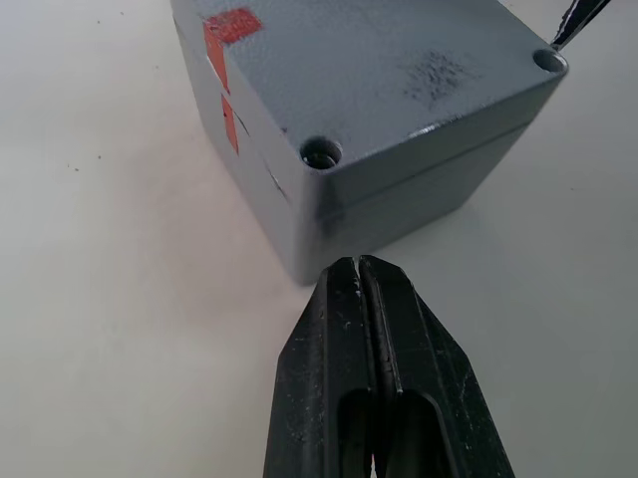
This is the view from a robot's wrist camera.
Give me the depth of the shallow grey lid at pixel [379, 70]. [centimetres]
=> 9.1 centimeters
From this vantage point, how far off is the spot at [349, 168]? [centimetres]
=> 8.0 centimeters
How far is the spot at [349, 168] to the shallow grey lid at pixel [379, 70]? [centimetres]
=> 2.9 centimeters
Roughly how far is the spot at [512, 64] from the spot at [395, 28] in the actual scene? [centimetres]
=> 3.0 centimeters
